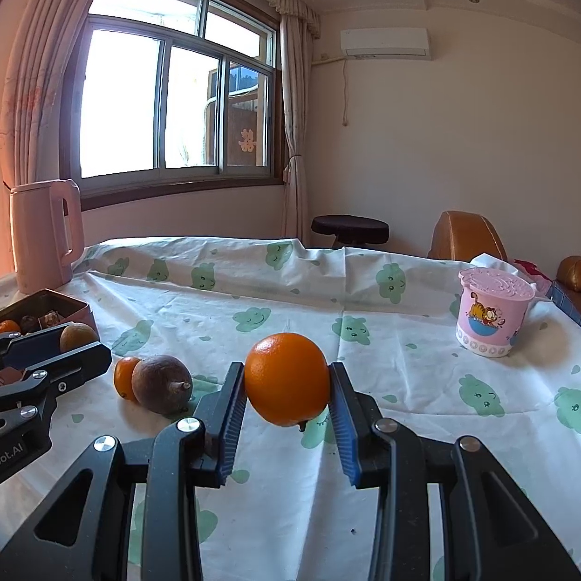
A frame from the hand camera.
From the camera's view, compared with the pink cup, is the orange seen at (287, 375) right or left?
left

If the pink cup is the reference, is the gripped fruit seen at (77, 333) farther from the camera or closer?
closer

To get to the brownish-purple round fruit seen at (160, 382), which way along the depth axis does the orange seen at (287, 375) move, closer to the camera or farther from it?
farther

Which horizontal direction in the frame leads the brownish-purple round fruit seen at (160, 382) to the pink cup?
right

The gripped fruit seen at (77, 333) is the target. Which way does the pink cup have to move in the image to reach it, right or left?
left

Is the orange seen at (287, 375) thinner than 1.3 centimetres across? Answer yes or no.
no

